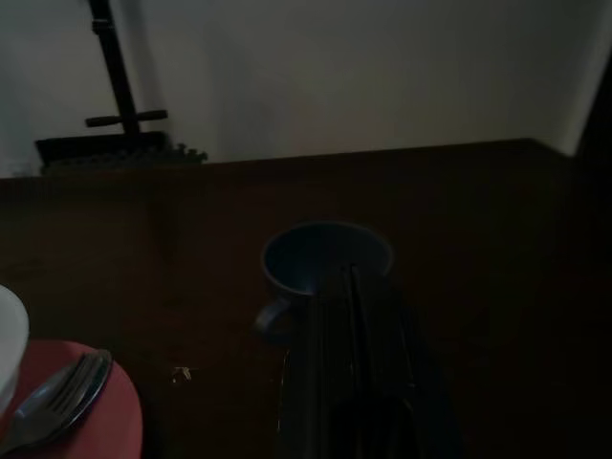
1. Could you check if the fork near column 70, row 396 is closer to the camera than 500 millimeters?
yep
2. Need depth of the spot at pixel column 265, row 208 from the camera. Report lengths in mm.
approximately 453 millimeters
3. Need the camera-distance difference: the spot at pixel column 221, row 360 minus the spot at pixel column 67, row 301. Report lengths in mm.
approximately -58 millimeters
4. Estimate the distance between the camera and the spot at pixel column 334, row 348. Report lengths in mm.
approximately 71 millimeters
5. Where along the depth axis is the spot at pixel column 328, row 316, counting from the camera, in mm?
approximately 78 millimeters
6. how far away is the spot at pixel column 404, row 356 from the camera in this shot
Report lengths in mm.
approximately 69 millimeters
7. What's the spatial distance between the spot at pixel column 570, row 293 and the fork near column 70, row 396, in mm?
approximately 372 millimeters
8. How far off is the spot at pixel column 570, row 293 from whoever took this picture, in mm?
approximately 321 millimeters
